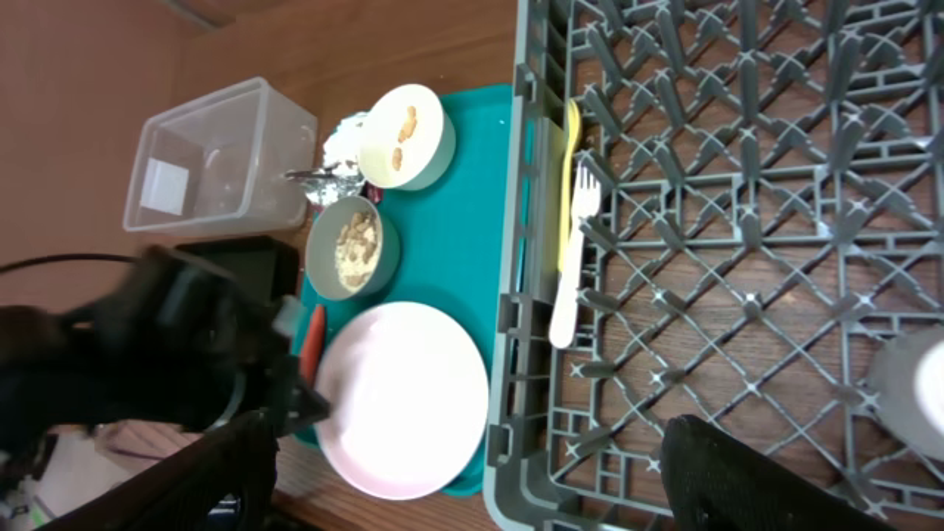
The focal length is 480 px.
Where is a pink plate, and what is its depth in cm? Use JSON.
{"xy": [401, 382], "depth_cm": 50.5}
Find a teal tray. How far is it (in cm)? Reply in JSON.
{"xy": [453, 213], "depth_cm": 52.0}
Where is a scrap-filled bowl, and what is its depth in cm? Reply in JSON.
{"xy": [351, 250], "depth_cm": 57.4}
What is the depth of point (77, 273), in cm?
82.6
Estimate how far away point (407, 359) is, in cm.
50.7
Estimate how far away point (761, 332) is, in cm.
34.5
